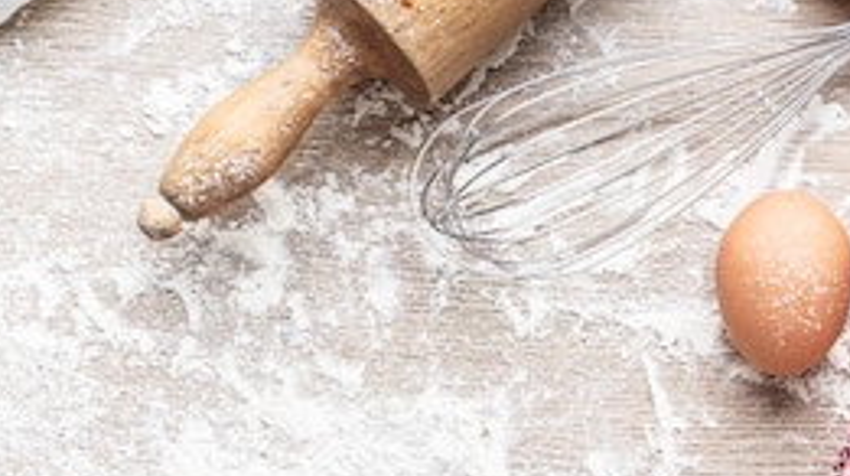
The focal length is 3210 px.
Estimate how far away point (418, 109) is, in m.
1.015
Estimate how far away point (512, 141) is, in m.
1.020
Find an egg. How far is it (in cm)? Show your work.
Position in the image: (783, 282)
Opposite edges: (779, 373), (786, 190)
Apparent size = √((786 - 779)² + (373 - 190)²) = 183 px
Physical size ≈ 5.5 cm
Distance = focal length · physical size / apparent size = 3210 · 5.5 / 183 = 96.5 cm
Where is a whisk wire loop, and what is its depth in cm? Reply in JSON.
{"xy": [626, 141], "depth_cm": 101.8}
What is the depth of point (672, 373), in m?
1.014
